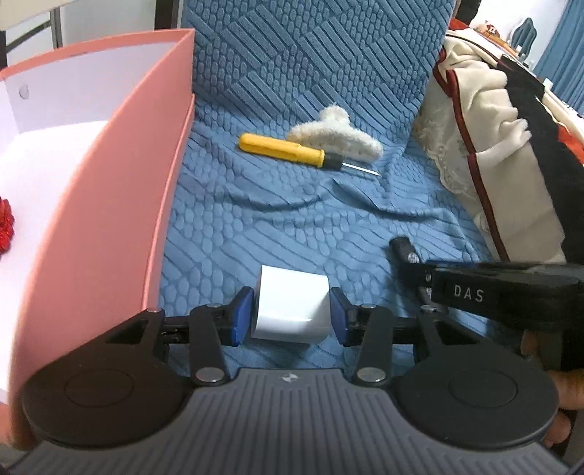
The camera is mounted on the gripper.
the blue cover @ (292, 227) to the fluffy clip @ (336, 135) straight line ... 0.13 metres
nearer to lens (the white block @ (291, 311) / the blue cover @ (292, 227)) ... the white block
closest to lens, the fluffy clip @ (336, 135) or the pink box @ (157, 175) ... the pink box
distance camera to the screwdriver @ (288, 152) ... 0.28 metres
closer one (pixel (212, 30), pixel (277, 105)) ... pixel (212, 30)
